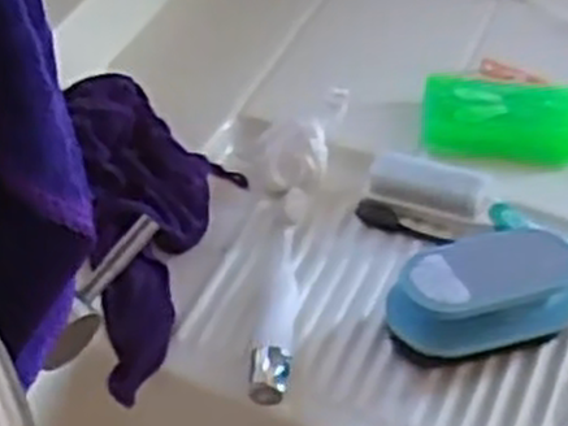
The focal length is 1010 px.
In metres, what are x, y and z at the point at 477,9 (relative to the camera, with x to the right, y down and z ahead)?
(0.160, -0.170, 0.876)

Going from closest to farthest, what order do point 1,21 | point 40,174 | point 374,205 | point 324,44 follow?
point 1,21, point 40,174, point 374,205, point 324,44

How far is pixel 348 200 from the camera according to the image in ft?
2.381

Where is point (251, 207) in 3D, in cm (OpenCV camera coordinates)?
(-2.3, -0.4, 70.2)

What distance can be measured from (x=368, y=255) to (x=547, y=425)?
0.157 metres

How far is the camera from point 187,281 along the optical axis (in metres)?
0.645

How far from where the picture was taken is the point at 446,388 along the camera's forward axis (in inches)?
23.57

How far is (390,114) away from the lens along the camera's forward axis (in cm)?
76.2

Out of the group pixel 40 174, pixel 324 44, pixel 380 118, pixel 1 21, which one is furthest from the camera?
pixel 324 44

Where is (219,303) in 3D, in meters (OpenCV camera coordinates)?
(-0.041, 0.056, 0.631)

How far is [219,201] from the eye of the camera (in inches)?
27.57

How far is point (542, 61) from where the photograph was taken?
0.823 metres

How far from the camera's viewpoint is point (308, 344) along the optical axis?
0.605 metres

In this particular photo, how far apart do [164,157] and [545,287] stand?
9.96 inches

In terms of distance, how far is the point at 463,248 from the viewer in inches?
23.73

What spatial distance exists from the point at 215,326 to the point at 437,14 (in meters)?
0.389

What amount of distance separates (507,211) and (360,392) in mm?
171

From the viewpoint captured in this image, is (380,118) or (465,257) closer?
(465,257)

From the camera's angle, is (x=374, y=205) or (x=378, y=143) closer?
(x=374, y=205)

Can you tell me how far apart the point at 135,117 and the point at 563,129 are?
11.91 inches

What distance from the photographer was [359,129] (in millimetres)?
756

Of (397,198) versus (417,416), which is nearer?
(417,416)
